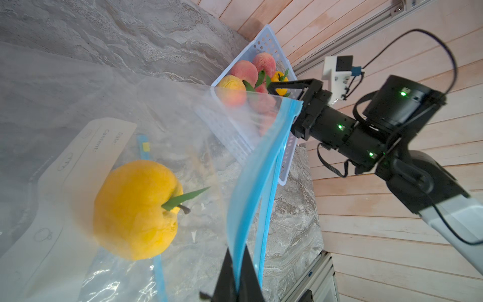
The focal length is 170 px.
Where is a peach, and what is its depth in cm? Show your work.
Location: (244, 69)
Opposite edges: (234, 64), (257, 77)
Size in pixels = sqrt((257 - 234)^2 + (77 - 64)^2) = 26 px
Real size ≈ 6.2 cm
Depth = focal length * real size / size in pixels = 170 * 6.2 / 26 = 40.5 cm
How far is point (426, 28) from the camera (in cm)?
47.2
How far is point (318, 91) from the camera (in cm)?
26.5
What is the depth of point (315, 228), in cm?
61.8
